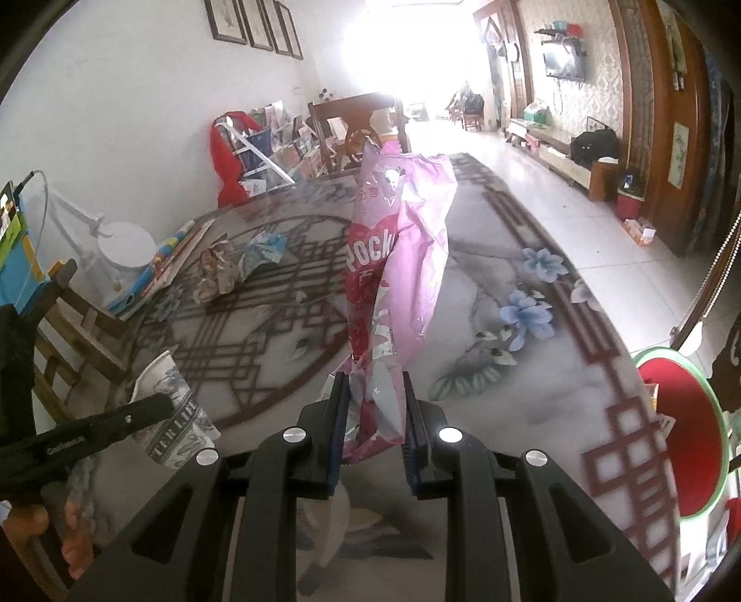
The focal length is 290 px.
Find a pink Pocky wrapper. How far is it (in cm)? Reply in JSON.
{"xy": [397, 235], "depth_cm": 12.4}
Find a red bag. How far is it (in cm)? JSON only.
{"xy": [227, 166], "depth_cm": 97.9}
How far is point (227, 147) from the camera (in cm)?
94.4
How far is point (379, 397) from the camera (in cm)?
8.9
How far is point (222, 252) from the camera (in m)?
0.365
